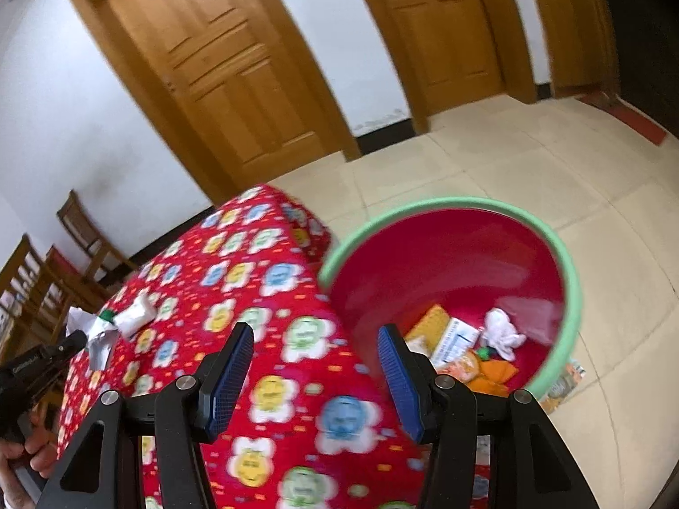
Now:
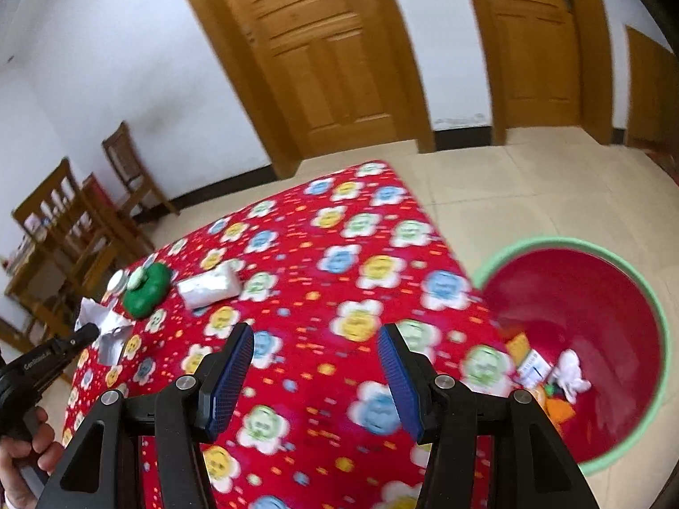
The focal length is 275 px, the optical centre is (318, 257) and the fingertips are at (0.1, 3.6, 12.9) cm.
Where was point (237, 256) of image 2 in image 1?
[155, 290]
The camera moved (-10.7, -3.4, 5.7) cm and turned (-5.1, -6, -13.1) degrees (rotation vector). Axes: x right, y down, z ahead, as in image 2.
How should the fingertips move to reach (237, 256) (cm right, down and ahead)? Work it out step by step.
In image 1: (155, 290)
Lens distortion: too large to triangulate
Estimated depth ≈ 32.7 cm
Right of the camera ≈ -9.9 cm
Down from the camera ≈ -0.2 cm
Offset = (right, down, depth) - fingertips = (-9.9, -0.2, 32.7) - (0.1, 3.6, 12.9) = (-10.0, -3.8, 19.8) cm
Between the fingers? no
